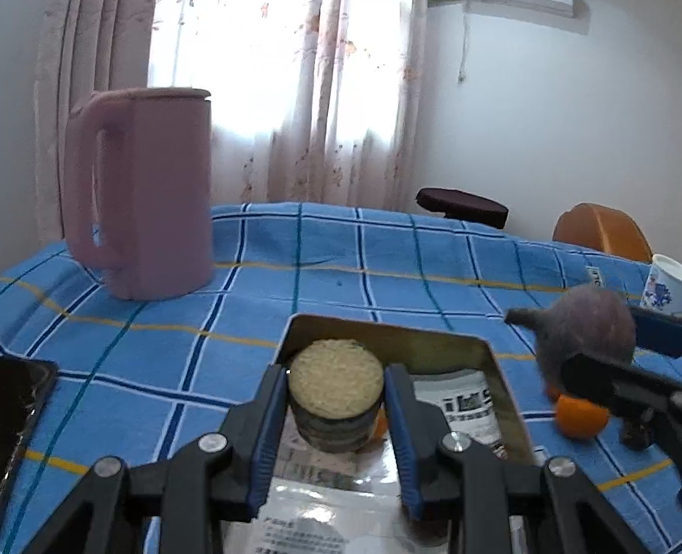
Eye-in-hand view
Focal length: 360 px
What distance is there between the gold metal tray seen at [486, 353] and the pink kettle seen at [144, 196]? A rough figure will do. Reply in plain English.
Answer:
32cm or so.
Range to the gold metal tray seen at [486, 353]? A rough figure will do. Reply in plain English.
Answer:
Looks like 24cm.
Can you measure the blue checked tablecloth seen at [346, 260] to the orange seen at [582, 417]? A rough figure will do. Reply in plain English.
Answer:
They're about 32cm apart.
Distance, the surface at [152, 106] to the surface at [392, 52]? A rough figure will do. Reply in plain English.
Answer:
Somewhere around 210cm.
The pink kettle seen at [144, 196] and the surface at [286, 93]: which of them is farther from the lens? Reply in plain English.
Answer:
The surface at [286, 93], by depth.
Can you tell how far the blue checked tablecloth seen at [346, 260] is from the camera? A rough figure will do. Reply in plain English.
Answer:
I'd say 44cm.
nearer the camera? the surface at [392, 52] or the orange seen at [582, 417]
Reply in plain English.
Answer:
The closer one is the orange seen at [582, 417].
